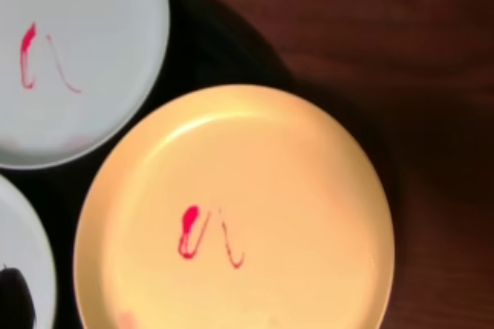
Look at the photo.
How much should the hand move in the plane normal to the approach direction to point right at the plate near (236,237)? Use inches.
Shift 0.6in left and 4.3in down.
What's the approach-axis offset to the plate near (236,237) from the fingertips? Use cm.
Still 16.2cm.
